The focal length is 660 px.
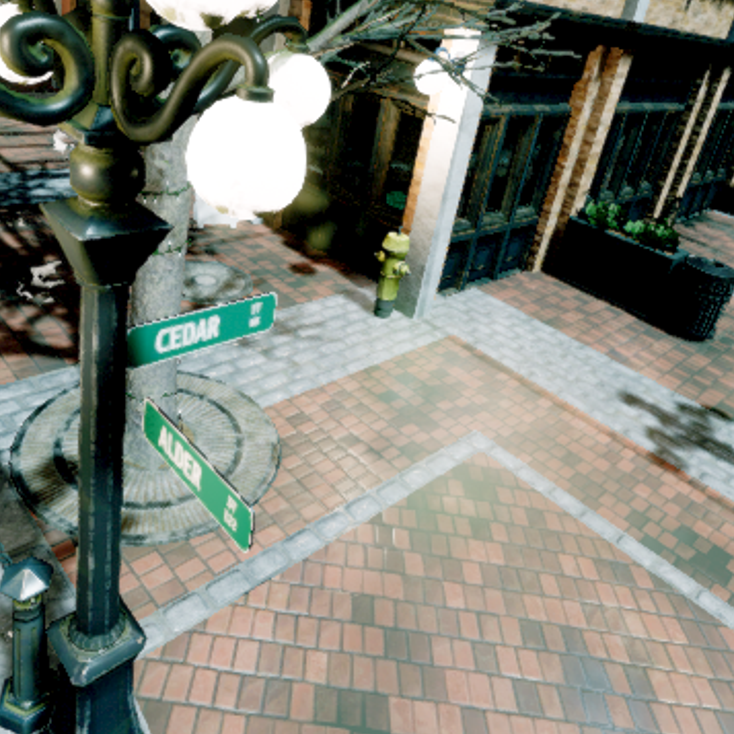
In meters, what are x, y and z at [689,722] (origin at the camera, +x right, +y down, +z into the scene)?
(1.73, 1.86, 3.99)

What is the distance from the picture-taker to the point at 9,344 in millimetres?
5604

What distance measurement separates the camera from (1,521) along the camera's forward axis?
4.11 m

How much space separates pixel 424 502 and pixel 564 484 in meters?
1.24

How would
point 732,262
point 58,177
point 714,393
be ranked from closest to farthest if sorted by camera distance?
1. point 714,393
2. point 58,177
3. point 732,262

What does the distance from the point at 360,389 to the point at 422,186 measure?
227cm

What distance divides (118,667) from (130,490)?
1.91 m

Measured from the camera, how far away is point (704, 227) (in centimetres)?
1304

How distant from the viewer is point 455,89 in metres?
6.08

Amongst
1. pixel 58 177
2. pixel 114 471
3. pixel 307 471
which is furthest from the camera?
pixel 58 177

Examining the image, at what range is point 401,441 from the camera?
5.54 meters

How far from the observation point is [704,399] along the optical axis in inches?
279

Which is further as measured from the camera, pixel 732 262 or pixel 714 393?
pixel 732 262

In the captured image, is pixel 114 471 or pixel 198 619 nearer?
pixel 114 471

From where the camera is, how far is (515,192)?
8.18 meters

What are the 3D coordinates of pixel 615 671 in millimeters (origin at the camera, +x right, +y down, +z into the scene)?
(1407, 1685, 4156)

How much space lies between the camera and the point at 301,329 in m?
6.70

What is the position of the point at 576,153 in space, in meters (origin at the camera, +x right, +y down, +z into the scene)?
(2.77, -2.86, 8.49)

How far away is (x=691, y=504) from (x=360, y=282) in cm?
413

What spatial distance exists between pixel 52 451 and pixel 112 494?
269 cm

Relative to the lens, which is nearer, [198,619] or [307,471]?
[198,619]

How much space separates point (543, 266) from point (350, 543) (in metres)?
6.09

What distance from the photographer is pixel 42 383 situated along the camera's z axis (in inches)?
206
